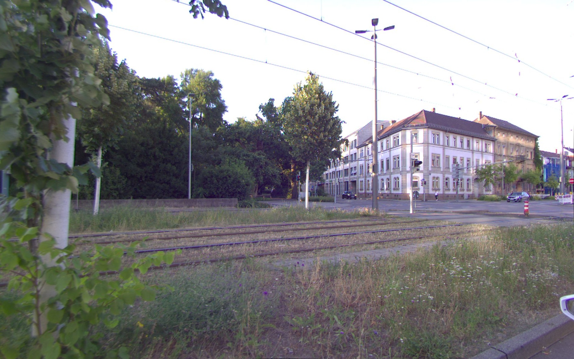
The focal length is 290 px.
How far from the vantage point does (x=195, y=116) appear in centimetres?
4823

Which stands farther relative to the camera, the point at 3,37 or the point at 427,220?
the point at 427,220

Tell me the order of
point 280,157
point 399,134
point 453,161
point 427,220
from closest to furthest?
point 427,220
point 453,161
point 399,134
point 280,157

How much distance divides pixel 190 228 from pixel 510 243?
8.66 metres

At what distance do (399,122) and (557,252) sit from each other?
57881 millimetres

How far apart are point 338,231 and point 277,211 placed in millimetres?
5403

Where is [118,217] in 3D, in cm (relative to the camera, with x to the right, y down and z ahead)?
(-606, 124, 1045)

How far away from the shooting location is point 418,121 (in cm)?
5154

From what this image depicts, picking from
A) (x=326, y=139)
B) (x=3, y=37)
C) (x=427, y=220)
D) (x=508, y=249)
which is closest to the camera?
(x=3, y=37)

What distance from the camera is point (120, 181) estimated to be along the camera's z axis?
22.1 metres

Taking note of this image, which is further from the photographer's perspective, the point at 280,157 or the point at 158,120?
the point at 280,157

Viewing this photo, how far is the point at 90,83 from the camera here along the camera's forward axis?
6.18 ft

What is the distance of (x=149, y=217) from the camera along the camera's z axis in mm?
10506

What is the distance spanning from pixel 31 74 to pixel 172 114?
162ft

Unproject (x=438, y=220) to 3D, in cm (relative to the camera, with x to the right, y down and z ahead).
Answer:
(647, 160, 1279)

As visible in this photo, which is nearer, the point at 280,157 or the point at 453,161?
the point at 453,161

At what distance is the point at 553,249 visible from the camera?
19.0 feet

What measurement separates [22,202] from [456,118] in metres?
70.4

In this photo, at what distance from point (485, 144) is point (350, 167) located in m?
30.3

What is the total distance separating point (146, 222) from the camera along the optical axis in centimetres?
1047

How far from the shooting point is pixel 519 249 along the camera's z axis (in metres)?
5.39

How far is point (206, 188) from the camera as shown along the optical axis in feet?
84.7

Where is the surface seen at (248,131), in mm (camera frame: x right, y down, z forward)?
(-5606, -6678, 40771)
